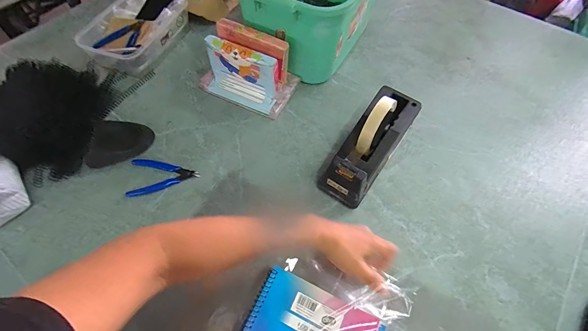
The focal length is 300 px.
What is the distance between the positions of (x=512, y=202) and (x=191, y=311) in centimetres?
54.7

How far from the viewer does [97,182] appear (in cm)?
52.5

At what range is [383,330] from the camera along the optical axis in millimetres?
370

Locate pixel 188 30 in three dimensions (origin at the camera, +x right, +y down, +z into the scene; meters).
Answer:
(-0.278, -0.354, 0.775)

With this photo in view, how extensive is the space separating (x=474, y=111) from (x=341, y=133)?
30.3cm

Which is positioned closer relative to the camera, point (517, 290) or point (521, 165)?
point (517, 290)

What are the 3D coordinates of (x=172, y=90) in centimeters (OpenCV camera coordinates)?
(-27.1, -16.7, 65.6)

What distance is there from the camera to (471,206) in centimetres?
51.8

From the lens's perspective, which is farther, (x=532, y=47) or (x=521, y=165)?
(x=532, y=47)

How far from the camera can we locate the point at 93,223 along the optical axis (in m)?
0.50

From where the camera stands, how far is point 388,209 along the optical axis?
51.6 cm

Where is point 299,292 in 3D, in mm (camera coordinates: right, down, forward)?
(7, 164, 387)

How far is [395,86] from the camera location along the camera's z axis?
2.220 feet

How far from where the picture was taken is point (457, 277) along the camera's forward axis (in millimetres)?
461

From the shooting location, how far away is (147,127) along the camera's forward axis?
0.59 metres

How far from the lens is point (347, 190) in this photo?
48.0 centimetres

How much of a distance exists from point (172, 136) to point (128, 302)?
0.38 m

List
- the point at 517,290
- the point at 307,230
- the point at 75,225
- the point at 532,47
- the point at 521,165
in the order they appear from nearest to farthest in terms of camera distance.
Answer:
the point at 307,230
the point at 517,290
the point at 75,225
the point at 521,165
the point at 532,47

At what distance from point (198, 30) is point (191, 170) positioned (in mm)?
435

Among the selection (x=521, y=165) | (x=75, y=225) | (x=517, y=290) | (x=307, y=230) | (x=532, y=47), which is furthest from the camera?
(x=532, y=47)

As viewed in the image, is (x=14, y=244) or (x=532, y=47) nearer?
(x=14, y=244)

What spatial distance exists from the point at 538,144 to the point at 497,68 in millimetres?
225

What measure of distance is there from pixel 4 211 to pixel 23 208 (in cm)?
2.3
